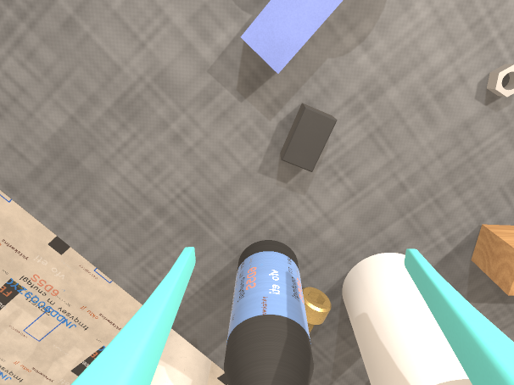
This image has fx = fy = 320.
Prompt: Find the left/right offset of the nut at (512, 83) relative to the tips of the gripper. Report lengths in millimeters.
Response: Roughly 132 mm to the right for the nut at (512, 83).

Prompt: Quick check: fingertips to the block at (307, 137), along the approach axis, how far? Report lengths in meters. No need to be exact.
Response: 0.07 m.

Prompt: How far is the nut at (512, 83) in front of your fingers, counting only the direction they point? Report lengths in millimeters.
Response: 85 mm in the pointing direction.

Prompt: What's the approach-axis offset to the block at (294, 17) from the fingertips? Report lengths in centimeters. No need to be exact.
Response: 6 cm along the approach axis.

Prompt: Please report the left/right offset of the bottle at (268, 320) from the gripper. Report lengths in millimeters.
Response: Roughly 14 mm to the left.

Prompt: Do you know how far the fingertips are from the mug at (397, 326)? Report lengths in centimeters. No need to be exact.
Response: Distance is 8 cm.

